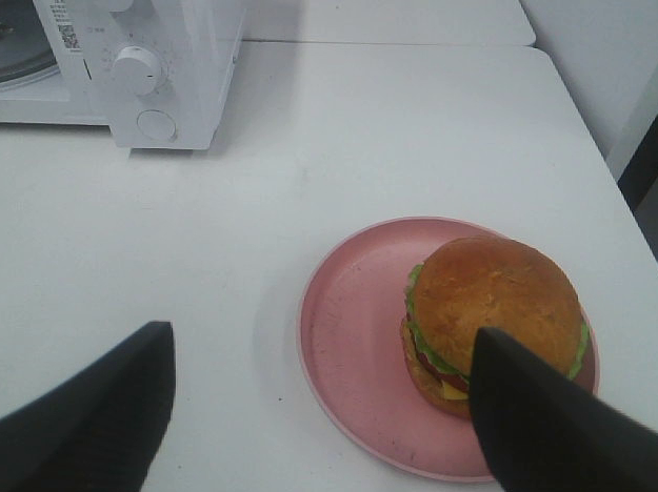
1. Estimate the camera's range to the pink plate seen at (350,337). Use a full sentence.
Along the camera's viewing axis, the pink plate seen at (350,337) is 39.2cm out.
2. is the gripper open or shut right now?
it's open
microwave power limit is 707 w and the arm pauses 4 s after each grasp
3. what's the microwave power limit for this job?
the microwave power limit is 707 w.
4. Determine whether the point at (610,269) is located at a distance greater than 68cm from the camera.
no
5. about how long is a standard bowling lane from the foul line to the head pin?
it's 60 feet, or about 18.3 metres.
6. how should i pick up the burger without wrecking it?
grip the sides gently, keep it level
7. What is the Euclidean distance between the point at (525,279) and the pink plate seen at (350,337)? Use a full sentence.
From the point at (525,279) to the pink plate seen at (350,337) it is 14.6cm.
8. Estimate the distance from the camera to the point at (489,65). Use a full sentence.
The point at (489,65) appears at a camera distance of 65.0cm.
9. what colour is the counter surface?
white
